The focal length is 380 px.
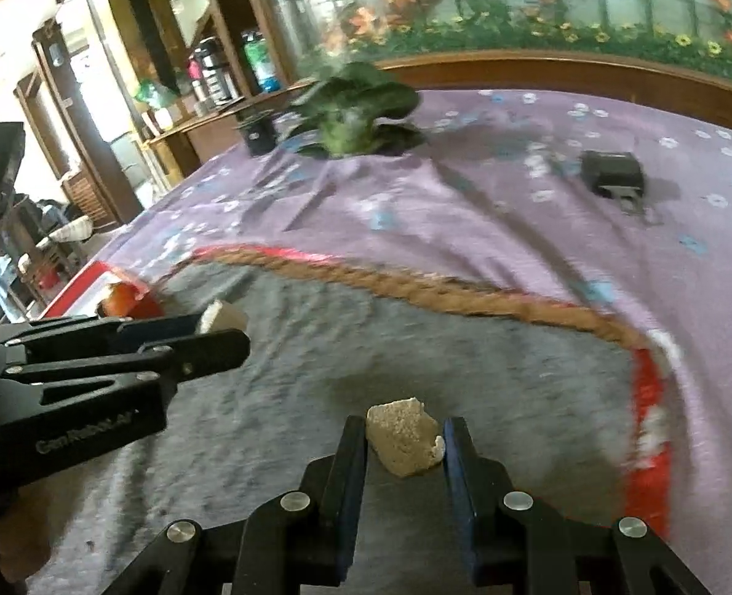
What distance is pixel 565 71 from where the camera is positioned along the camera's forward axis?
86.9 centimetres

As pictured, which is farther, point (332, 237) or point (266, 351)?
point (332, 237)

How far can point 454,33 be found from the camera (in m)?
1.022

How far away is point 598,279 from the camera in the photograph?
0.622 ft

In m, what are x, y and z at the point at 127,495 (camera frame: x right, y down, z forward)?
(-0.141, 0.108, 0.165)

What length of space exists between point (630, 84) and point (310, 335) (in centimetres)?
117.2

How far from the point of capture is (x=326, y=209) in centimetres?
33.2

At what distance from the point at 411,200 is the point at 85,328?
0.230 meters

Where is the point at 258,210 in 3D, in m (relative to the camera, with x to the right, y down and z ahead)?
(-0.114, -0.093, 0.385)

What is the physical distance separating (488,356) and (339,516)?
0.117m

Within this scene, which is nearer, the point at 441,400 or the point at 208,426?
the point at 441,400

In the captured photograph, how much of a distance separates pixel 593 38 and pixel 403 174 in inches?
40.28

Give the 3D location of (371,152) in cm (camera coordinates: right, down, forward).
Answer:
(0.4, -15.9, 39.7)

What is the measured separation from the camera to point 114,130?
3358 mm

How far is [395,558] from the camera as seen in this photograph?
0.383 ft

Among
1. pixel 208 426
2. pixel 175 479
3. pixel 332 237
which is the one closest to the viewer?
pixel 175 479

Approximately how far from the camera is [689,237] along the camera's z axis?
0.626ft

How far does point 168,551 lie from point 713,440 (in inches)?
7.55

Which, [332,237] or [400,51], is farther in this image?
[400,51]

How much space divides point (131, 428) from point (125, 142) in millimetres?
4761

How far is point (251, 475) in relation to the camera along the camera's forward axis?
0.161 meters

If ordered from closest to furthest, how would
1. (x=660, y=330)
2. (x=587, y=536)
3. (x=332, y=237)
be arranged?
(x=587, y=536), (x=660, y=330), (x=332, y=237)

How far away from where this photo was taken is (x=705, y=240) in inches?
7.22
